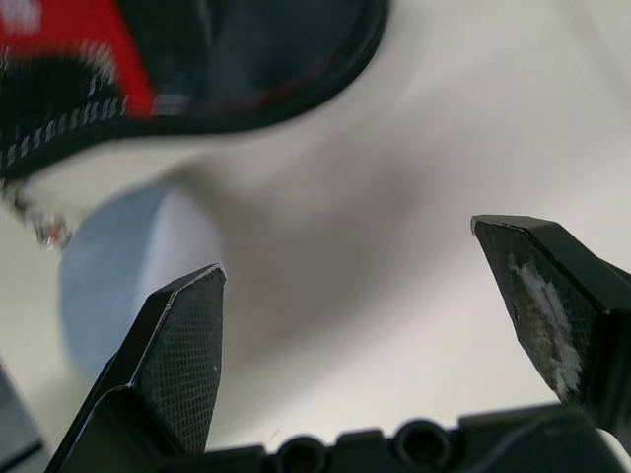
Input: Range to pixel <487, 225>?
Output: About 3.8 in from the camera.
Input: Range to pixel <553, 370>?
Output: About 2.9 in from the camera.
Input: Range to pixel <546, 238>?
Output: About 2.9 in from the camera.
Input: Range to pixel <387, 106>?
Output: About 8.9 in from the camera.
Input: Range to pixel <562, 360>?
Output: About 2.8 in from the camera.
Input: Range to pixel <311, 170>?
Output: About 8.4 in from the camera.
